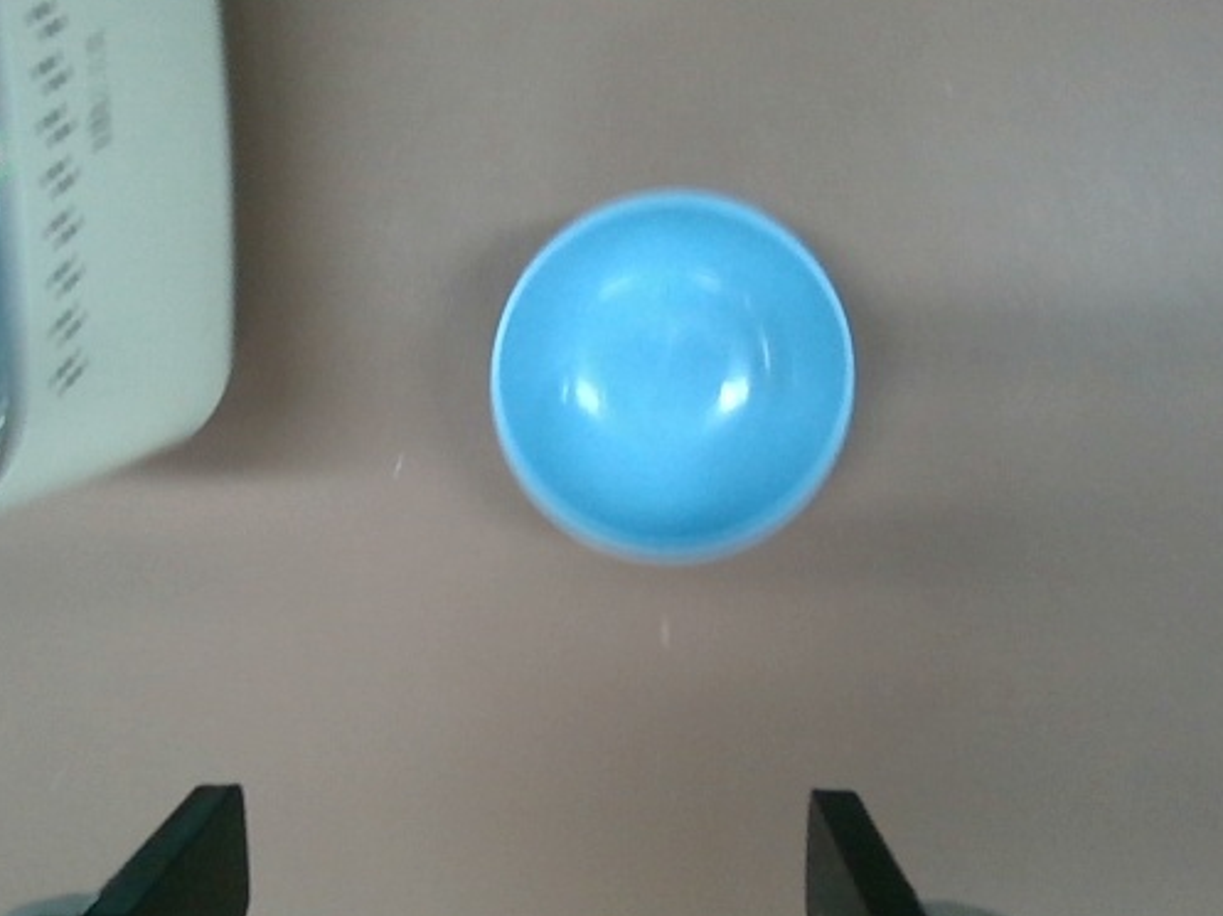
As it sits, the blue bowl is 4 cm tall.
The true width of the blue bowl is 14 cm.
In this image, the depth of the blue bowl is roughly 40 cm.
